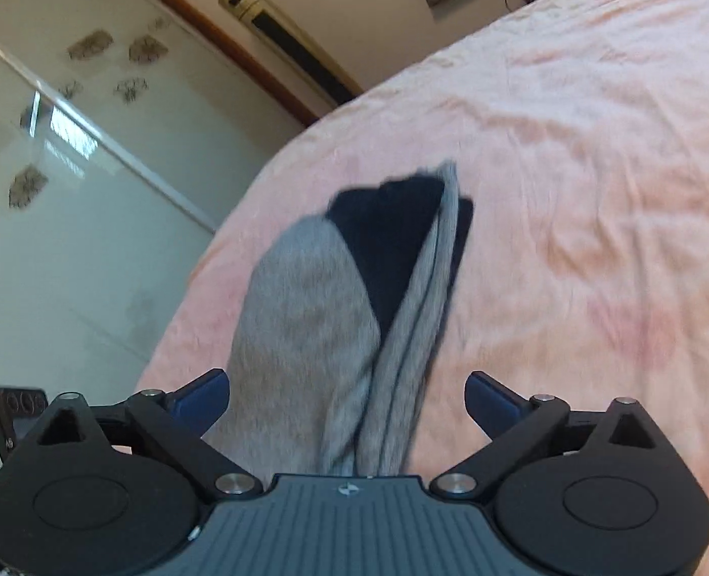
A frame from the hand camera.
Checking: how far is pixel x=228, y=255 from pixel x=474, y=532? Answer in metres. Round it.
0.66

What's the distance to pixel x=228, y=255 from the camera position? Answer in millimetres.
647

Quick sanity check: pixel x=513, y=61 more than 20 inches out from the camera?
no

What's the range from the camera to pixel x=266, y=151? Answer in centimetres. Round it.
140

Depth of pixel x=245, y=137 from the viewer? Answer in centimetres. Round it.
134

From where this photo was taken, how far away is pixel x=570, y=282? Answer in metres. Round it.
0.18

